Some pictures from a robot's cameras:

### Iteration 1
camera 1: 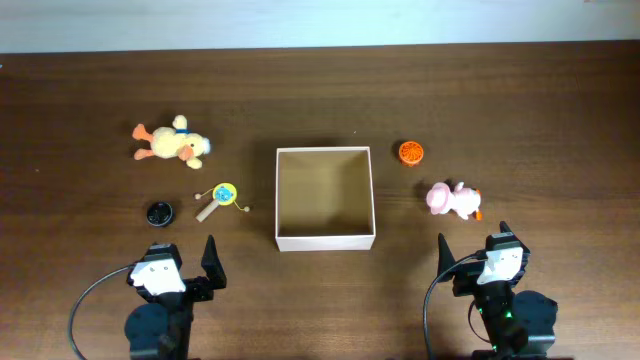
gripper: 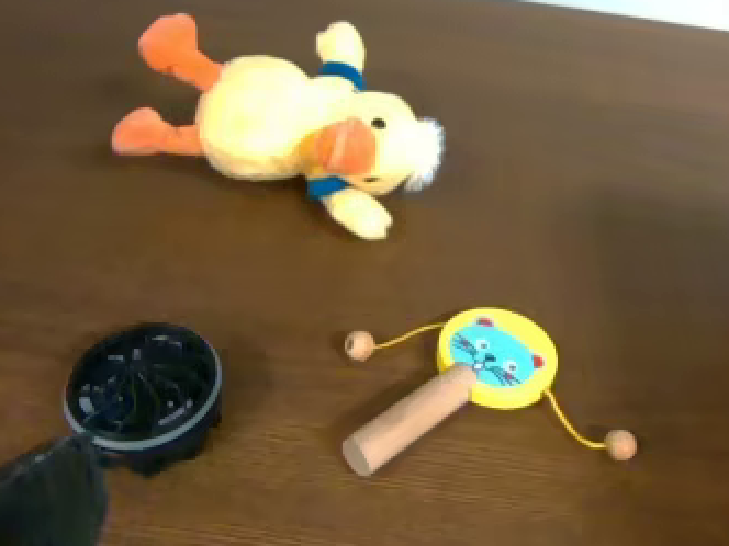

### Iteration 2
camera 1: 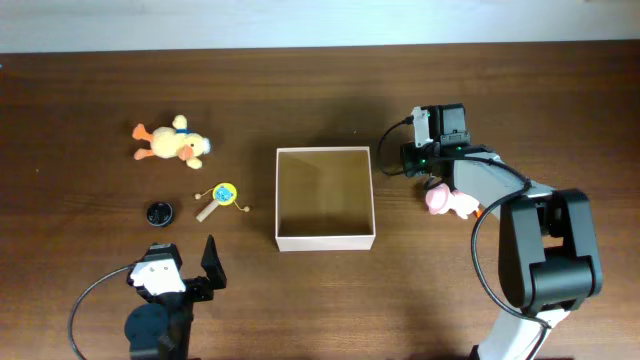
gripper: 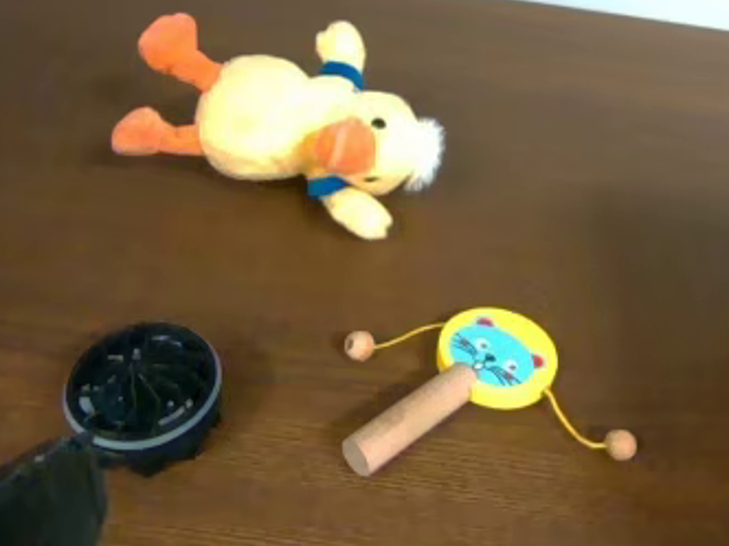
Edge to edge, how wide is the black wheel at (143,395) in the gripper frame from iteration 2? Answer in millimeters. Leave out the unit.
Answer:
51
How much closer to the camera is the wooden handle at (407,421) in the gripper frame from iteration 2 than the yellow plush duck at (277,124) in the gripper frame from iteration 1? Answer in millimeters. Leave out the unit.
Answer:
82
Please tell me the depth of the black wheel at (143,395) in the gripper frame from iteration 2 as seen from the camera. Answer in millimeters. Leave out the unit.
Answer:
240
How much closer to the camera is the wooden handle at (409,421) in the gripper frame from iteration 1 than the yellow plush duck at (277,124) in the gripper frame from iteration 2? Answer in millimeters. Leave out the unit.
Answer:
81
